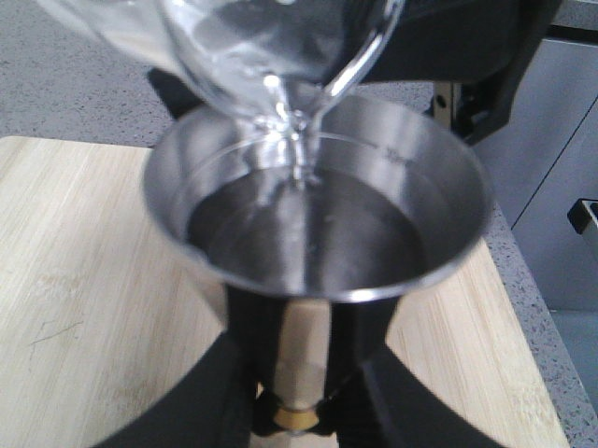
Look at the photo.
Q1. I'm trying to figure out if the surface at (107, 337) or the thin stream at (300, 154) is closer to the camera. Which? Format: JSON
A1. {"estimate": "thin stream at (300, 154)"}

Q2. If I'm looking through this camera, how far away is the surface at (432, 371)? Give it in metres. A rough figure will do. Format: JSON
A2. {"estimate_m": 0.20}

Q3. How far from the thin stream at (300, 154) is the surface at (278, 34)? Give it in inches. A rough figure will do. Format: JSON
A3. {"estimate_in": 1}

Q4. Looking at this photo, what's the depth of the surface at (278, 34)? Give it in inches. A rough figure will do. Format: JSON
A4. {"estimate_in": 3}

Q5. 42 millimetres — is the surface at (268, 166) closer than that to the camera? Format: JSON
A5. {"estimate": false}

